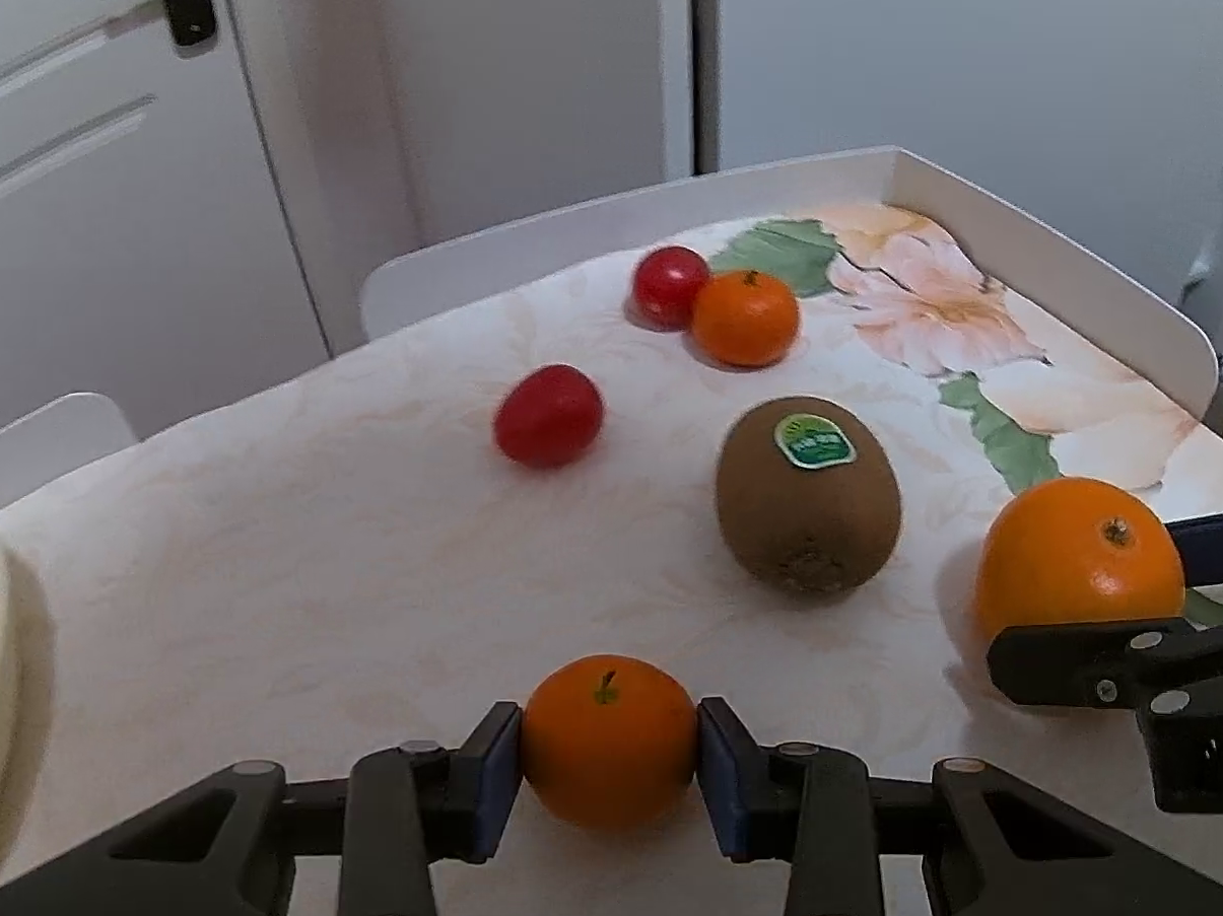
Operator: Find the true width of the kiwi at column 810, row 507. In cm, please. Return JSON.
Robot: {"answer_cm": 4.8}
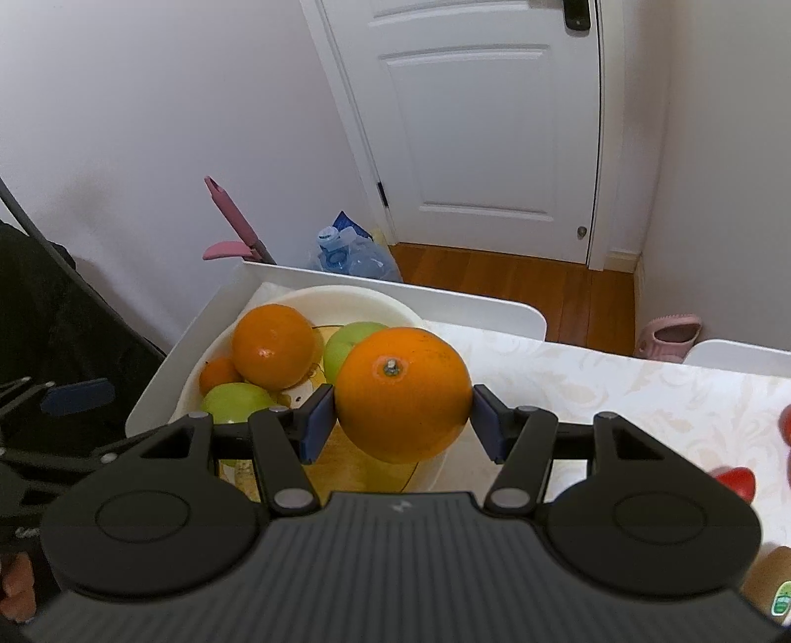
Operator: Find the true width of the small orange fruit at column 402, row 385. In cm, please. Return JSON.
Robot: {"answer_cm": 4.9}
